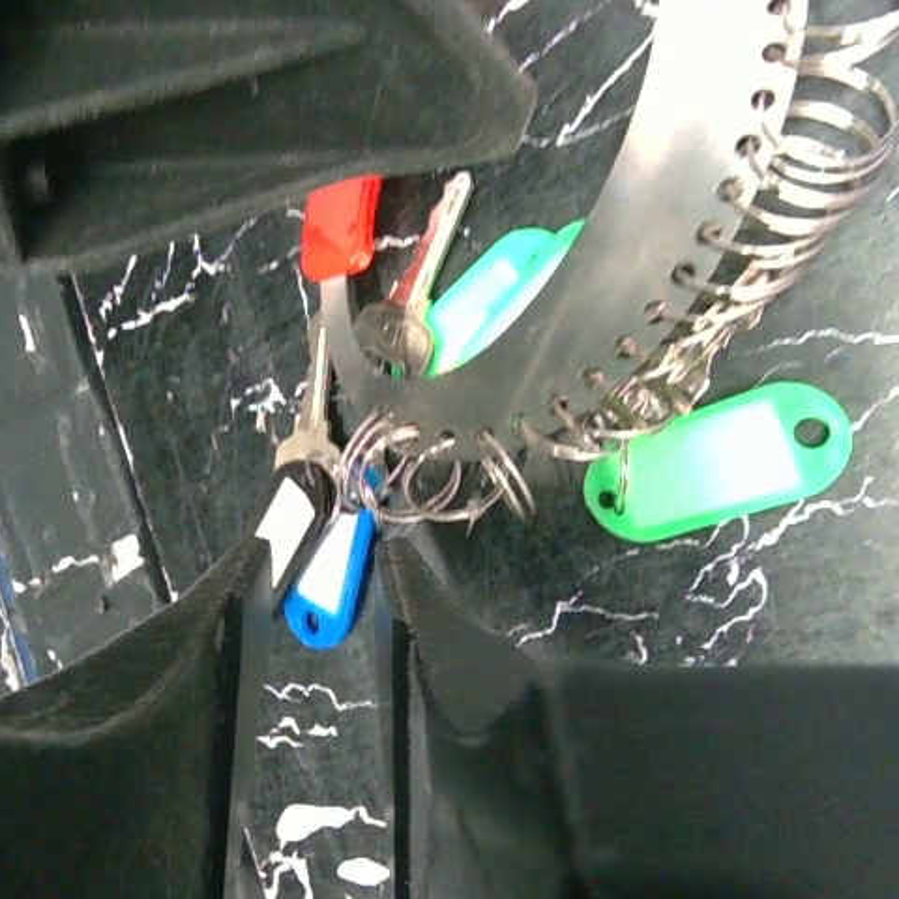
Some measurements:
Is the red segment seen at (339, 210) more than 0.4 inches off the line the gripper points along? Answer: yes
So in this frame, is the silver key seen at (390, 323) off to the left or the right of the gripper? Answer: right
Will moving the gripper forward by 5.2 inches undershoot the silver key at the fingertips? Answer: no
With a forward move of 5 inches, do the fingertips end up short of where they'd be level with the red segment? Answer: no
